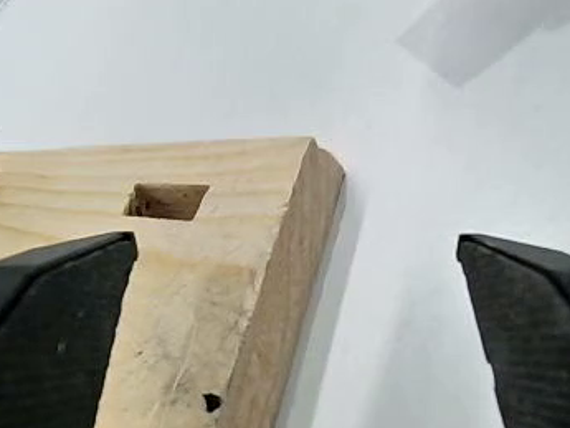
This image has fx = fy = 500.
Operator: Is the point at [327, 223] less than 30 centimetres from the camera?
Robot: Yes
Operator: the depth at the point at [35, 326]?
Robot: 6.6 centimetres
Operator: What's the distance from my viewpoint to the point at [560, 28]?
Robot: 14.8 centimetres
Operator: Next: the point at [441, 369] or the point at [235, 53], which is closer to the camera?
Robot: The point at [441, 369]
Operator: Estimate depth: the point at [251, 2].
Robot: 23.9 centimetres
Operator: Give me the depth of the point at [172, 159].
Robot: 17.7 centimetres
